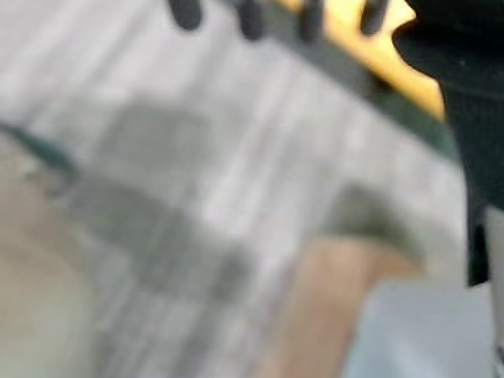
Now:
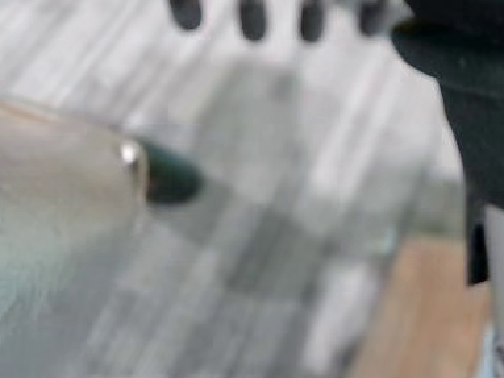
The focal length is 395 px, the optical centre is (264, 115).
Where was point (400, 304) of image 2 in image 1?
[299, 305]
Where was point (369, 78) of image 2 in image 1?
[276, 97]
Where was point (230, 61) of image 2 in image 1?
[141, 81]
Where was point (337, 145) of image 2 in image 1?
[245, 160]
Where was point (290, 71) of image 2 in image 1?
[200, 91]
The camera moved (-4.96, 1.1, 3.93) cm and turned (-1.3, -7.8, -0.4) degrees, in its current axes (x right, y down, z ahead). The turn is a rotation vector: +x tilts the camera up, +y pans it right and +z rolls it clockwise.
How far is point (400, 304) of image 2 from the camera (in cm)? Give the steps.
Same point in image 1: (299, 305)
Lens distortion: small
With the camera's turn undone = (299, 305) rotated by (1.3, 7.8, 0.4) degrees = (352, 298)
Disparity in x = 352 - 400 = -48 px
Pixels from centre = 352 - 264 = 88 px
Depth = (focal length * move right - pixels from centre * move ahead) / disparity = (395 * (-4.96) - 88 * 3.93) / (-48) = (-1959.2 - 345.84) / (-48) = -2305.04 / (-48) = 48.0 cm
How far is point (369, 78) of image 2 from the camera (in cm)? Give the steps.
Same point in image 1: (276, 97)
Lens distortion: small
With the camera's turn undone = (276, 97) rotated by (1.3, 7.8, 0.4) degrees = (331, 88)
Disparity in x = 331 - 369 = -38 px
Pixels from centre = 331 - 264 = 67 px
Depth = (focal length * move right - pixels from centre * move ahead) / disparity = (395 * (-4.96) - 67 * 3.93) / (-38) = (-1959.2 - 263.31) / (-38) = -2222.51 / (-38) = 58.5 cm
